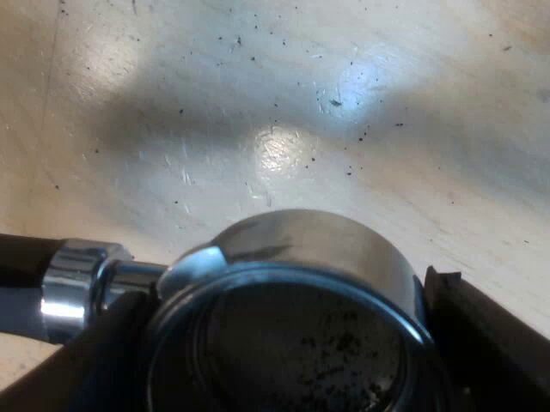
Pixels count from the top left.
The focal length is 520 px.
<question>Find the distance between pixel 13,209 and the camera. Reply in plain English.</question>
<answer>From the lens, pixel 13,209 is about 30.2 cm away.</answer>
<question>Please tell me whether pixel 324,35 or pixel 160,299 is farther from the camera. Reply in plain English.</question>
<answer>From the camera's viewpoint, the farther of pixel 324,35 and pixel 160,299 is pixel 324,35.</answer>
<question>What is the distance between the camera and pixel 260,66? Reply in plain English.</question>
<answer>The distance between the lens and pixel 260,66 is 23.9 cm.</answer>
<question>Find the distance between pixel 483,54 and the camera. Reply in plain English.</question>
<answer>Pixel 483,54 appears at a camera distance of 21.2 cm.</answer>
